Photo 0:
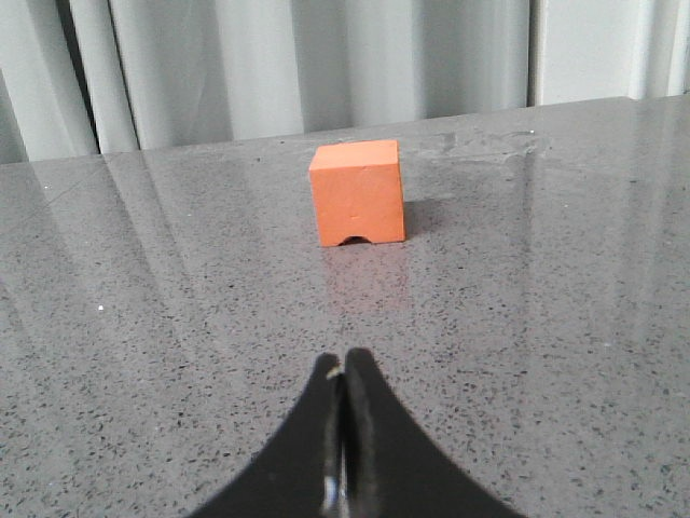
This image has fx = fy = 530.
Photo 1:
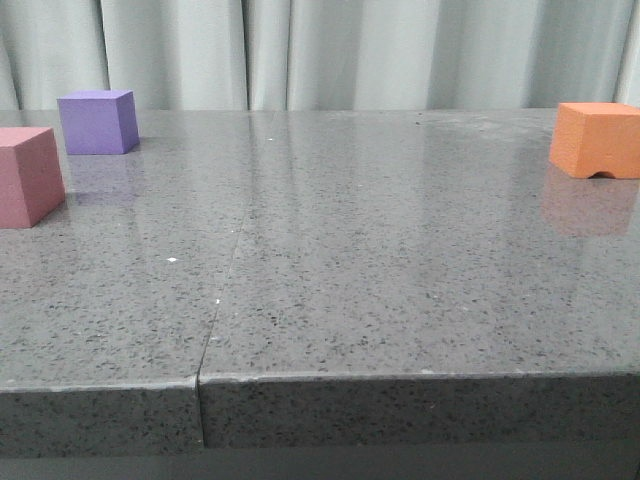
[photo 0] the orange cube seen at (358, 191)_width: 6.1 centimetres
